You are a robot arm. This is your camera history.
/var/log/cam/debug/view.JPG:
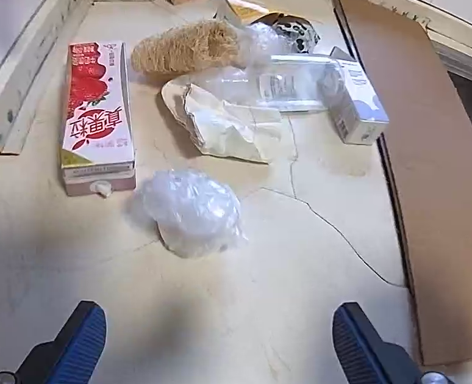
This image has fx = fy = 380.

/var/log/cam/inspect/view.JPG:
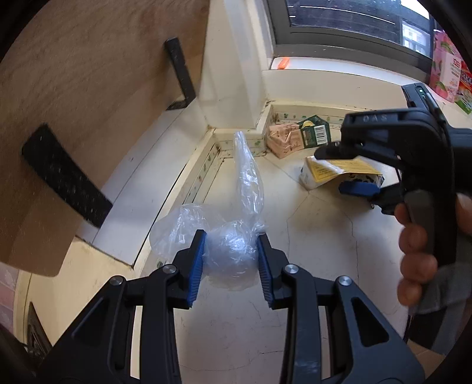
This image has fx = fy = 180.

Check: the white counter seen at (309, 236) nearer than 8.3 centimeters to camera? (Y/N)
N
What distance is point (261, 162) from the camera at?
approx. 30 centimeters
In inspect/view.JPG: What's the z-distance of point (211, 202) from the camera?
approx. 27 centimeters
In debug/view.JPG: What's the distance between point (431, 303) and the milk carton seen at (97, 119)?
approx. 30 centimeters
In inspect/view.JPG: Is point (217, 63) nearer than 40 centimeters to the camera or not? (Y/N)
Y
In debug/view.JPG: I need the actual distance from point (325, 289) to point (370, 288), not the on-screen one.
approx. 4 centimeters
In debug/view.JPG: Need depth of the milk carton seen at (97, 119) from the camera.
approx. 26 centimeters
